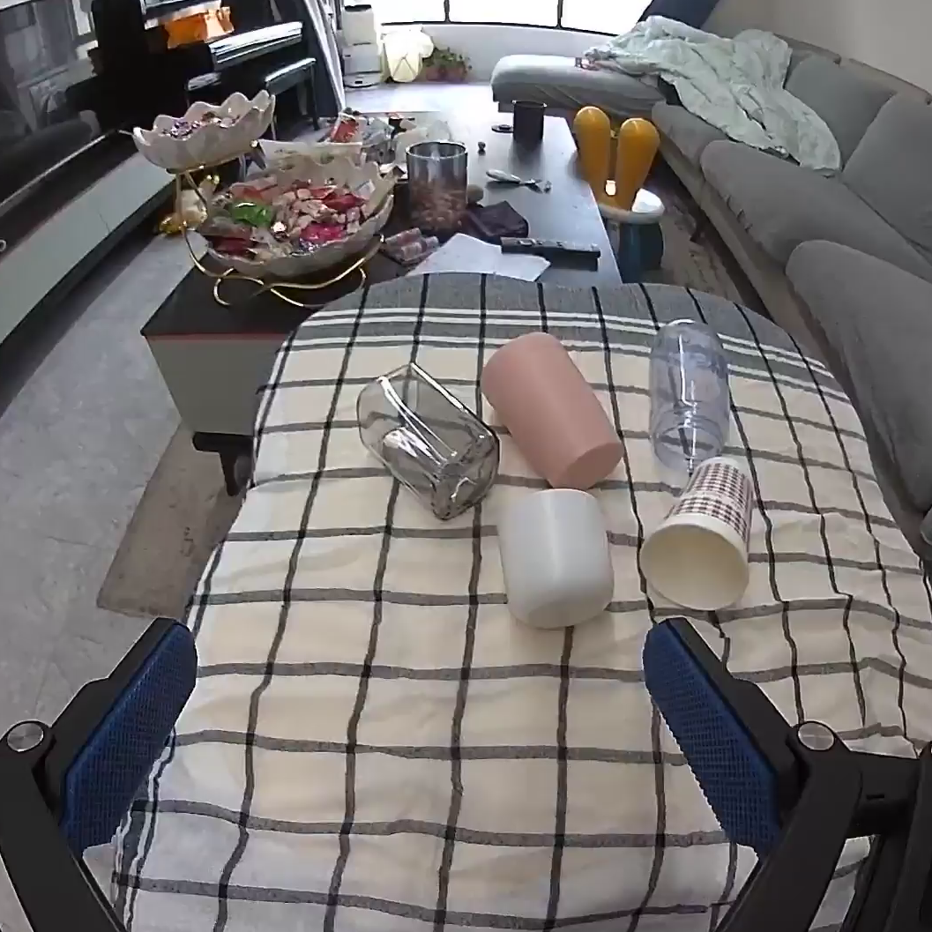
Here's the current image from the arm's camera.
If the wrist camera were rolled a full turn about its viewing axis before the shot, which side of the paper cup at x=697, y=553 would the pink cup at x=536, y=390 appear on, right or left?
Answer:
left
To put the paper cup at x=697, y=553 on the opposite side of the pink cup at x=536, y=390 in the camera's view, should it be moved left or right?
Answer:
left
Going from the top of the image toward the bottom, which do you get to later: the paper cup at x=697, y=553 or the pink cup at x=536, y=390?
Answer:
the paper cup
